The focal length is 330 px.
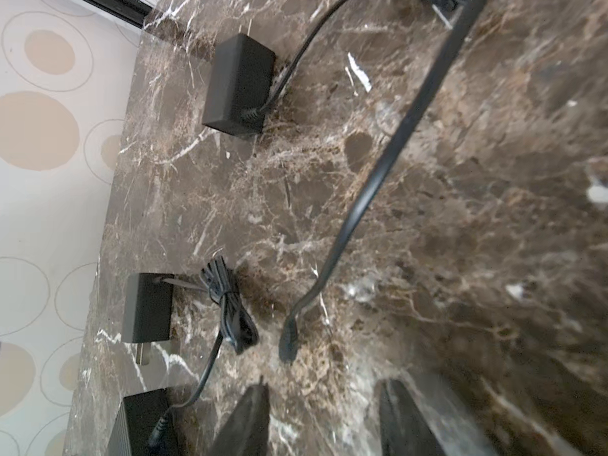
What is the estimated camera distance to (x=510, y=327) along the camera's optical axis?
91 millimetres

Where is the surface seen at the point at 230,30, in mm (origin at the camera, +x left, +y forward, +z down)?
(57, 261, -148)

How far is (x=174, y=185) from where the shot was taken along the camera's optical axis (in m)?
0.31

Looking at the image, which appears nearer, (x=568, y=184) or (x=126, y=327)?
(x=568, y=184)

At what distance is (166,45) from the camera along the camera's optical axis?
39.5 centimetres

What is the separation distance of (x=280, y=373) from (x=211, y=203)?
0.13 meters

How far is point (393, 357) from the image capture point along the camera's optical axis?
11.8 cm

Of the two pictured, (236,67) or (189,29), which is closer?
(236,67)

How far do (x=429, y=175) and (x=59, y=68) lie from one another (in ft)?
1.98

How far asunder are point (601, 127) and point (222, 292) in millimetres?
167

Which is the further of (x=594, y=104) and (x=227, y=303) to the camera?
(x=227, y=303)

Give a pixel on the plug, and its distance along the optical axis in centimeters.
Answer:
(287, 342), 15.7 centimeters

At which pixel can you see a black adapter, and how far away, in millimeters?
(238,85), 189 millimeters

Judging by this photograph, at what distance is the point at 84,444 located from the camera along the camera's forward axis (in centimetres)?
42.1

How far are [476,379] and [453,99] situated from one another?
0.08 metres

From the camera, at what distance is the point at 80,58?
1.720 feet

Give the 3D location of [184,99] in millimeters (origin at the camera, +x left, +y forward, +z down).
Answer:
(113, 323, -117)

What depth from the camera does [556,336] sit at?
82 mm

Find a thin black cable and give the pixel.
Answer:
[401, 140]

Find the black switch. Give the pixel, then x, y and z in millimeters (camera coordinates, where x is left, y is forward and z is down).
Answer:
[144,455], at (99, 223, 132)

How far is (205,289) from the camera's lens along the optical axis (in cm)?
20.7
